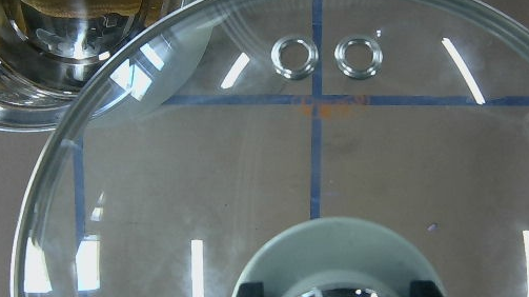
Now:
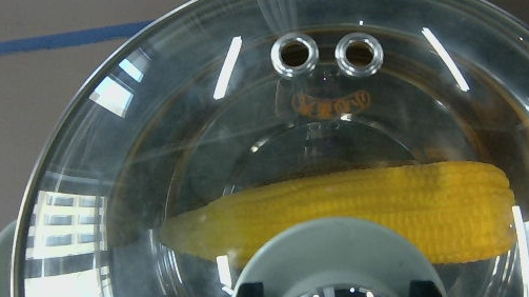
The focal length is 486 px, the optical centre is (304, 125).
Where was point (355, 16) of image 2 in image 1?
out of view
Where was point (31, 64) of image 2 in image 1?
out of view
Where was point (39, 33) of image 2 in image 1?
out of view
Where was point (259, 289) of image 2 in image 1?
on the gripper
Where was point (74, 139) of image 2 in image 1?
out of view
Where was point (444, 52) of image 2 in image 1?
out of view
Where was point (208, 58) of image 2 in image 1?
out of view
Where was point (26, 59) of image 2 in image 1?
out of view
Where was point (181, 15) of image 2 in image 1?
out of view
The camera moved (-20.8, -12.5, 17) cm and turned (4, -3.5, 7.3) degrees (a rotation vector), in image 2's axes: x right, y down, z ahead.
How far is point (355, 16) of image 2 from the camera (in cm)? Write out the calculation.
Match in image 1: out of view, so can't triangulate
Estimated depth ≈ 20.4 cm
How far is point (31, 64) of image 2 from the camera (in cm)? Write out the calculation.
Match in image 1: out of view, so can't triangulate
Estimated depth ≈ 33.1 cm
